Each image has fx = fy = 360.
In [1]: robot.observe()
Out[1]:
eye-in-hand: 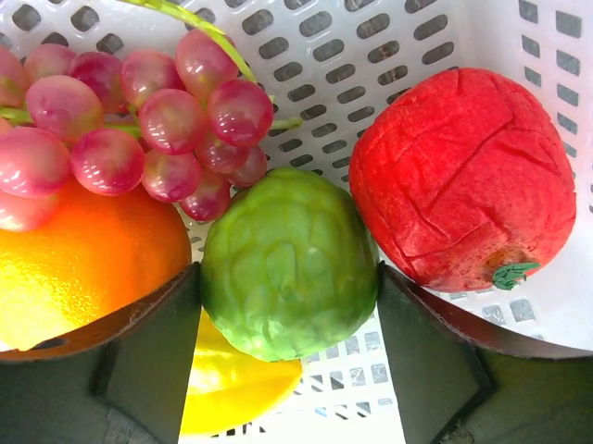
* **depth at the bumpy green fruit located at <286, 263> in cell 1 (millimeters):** 116
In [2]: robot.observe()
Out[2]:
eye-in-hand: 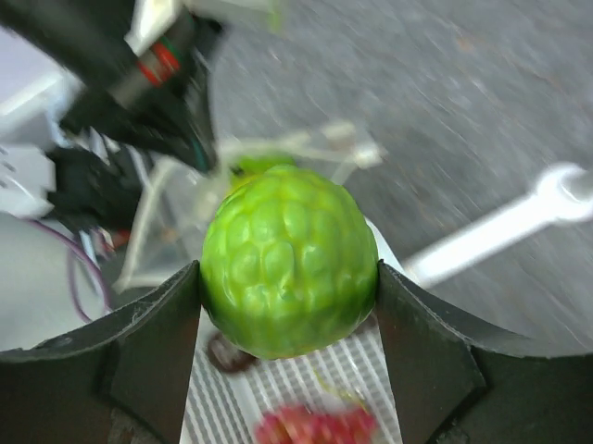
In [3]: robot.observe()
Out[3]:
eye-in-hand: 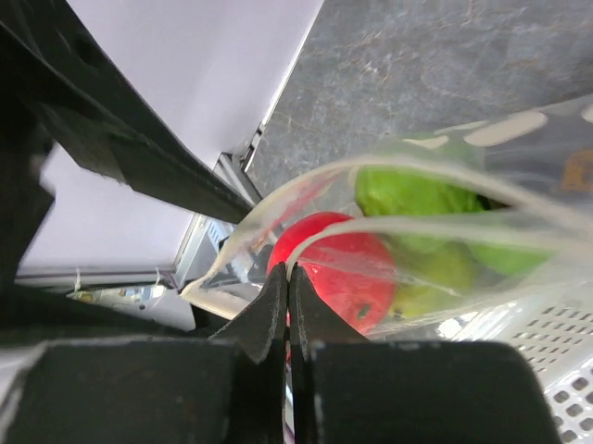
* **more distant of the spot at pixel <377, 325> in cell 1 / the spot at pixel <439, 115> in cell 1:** spot at pixel <377, 325> in cell 1
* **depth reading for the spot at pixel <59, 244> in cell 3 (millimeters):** 605
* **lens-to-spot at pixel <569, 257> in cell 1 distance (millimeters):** 133
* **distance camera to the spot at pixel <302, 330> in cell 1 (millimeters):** 117
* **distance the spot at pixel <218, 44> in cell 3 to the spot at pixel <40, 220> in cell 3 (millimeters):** 448
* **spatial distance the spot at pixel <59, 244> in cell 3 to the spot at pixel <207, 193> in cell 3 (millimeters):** 602
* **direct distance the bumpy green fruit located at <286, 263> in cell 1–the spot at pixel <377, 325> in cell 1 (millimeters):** 74
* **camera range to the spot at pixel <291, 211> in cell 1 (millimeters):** 123
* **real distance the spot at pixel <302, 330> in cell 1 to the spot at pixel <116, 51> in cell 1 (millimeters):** 113
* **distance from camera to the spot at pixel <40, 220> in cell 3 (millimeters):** 139
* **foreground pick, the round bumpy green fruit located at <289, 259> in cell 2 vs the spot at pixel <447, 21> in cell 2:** round bumpy green fruit located at <289, 259> in cell 2
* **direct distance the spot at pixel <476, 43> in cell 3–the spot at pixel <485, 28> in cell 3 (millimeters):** 13
